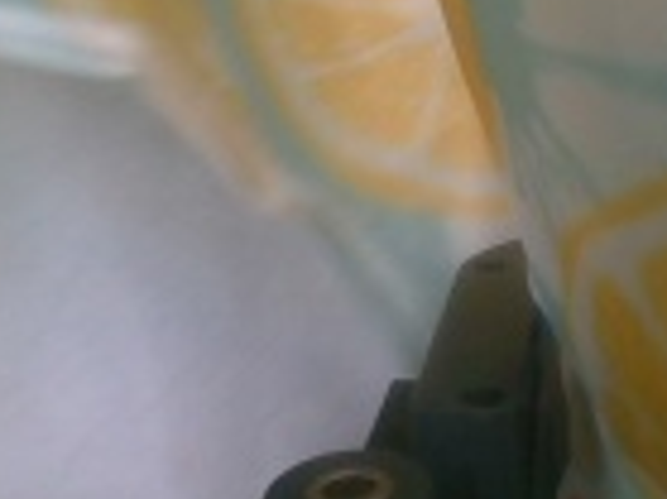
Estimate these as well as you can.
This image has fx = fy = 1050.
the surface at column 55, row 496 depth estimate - 4.6 in
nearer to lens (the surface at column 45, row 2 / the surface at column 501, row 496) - The surface at column 501, row 496
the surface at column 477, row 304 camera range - 3.5 in
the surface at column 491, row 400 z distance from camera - 3.0 in
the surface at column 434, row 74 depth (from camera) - 4.0 in
